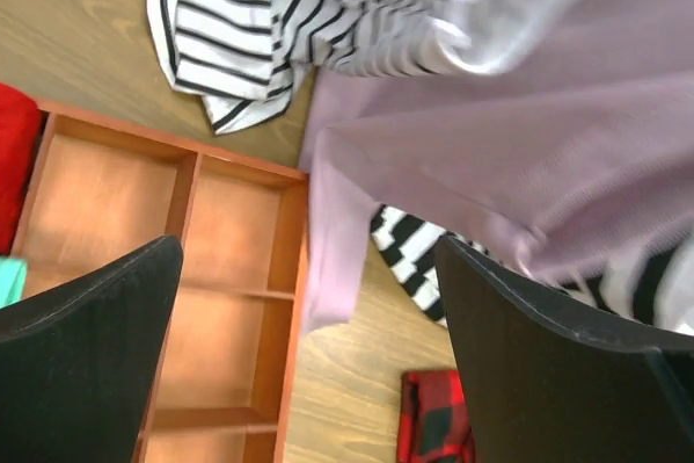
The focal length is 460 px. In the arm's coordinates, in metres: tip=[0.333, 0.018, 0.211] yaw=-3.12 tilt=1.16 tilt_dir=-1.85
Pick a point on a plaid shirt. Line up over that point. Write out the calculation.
Plaid shirt: pixel (435, 434)
Where the gripper would land: (156, 262)
Gap right in the image ≈ 0.244 m
Gap up in the image ≈ -0.147 m
Image right, in the arm's axes = (cos(yaw), sin(yaw)) = (cos(-3.12), sin(-3.12)) = (-1.000, -0.022)
Image up, in the arm's axes = (-sin(yaw), cos(yaw)) = (0.022, -1.000)
Move = gap right × image right + gap up × image up = 0.244 × (-1.000, -0.022) + (-0.147) × (0.022, -1.000) = (-0.247, 0.142) m
Target = tip + move = (0.333, 0.018) + (-0.247, 0.142) = (0.086, 0.160) m
Distance to move = √((-0.247)² + 0.142²) = 0.285 m
Lined up before the move (within 0.02 m)? 0.285 ≥ 0.02, so no
